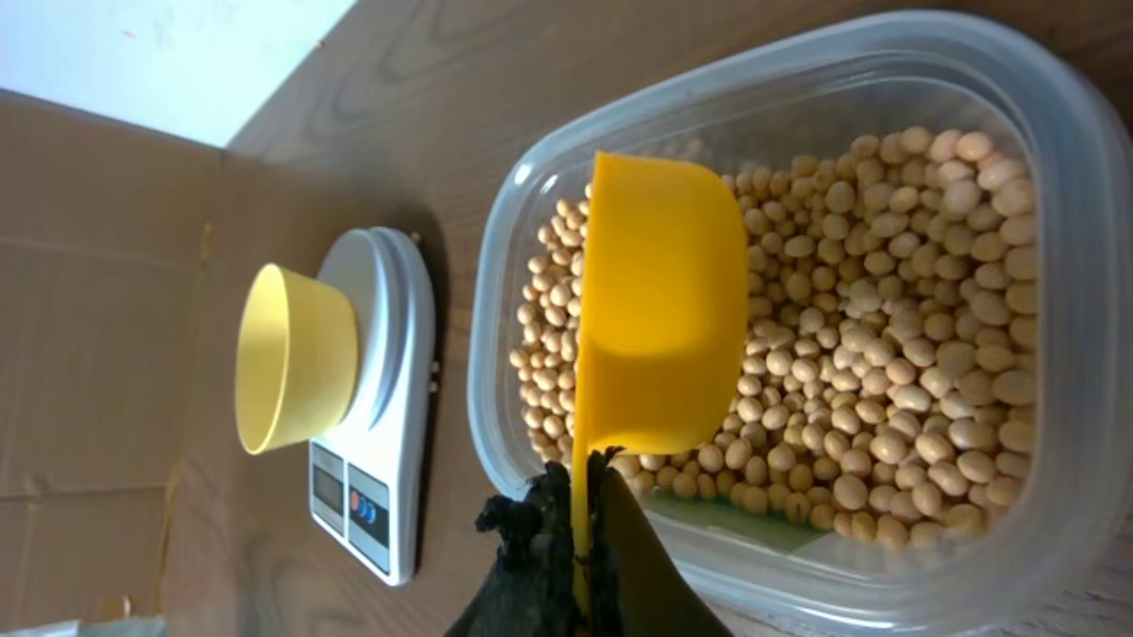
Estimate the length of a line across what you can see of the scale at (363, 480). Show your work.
True size ≈ 21.9 cm
Edges: (364, 565), (379, 228)
Apparent size = √((379 - 364)² + (565 - 228)²) = 337 px
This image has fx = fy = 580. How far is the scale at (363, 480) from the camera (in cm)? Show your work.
Distance from the camera = focal length · true size / apparent size = 580 · 21.9 / 337 = 37.7 cm
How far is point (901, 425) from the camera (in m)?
0.123
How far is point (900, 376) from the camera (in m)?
0.125
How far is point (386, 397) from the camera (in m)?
0.346
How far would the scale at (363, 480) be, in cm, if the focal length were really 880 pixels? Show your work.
Distance from the camera = focal length · true size / apparent size = 880 · 21.9 / 337 = 57.2 cm
